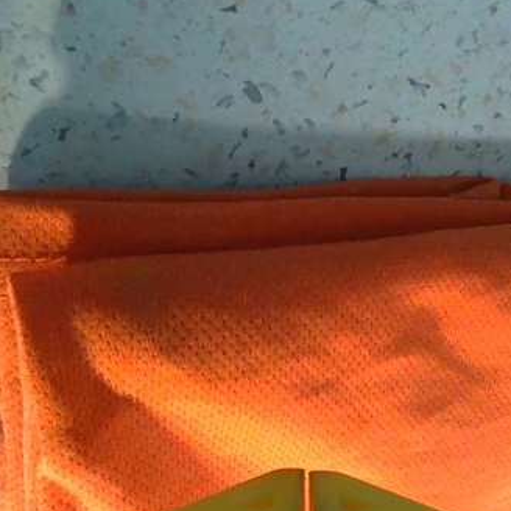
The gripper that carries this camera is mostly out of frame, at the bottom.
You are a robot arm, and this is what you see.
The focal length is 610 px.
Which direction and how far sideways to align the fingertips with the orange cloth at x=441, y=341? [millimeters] right 30 mm
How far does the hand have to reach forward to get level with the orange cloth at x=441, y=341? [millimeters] 49 mm
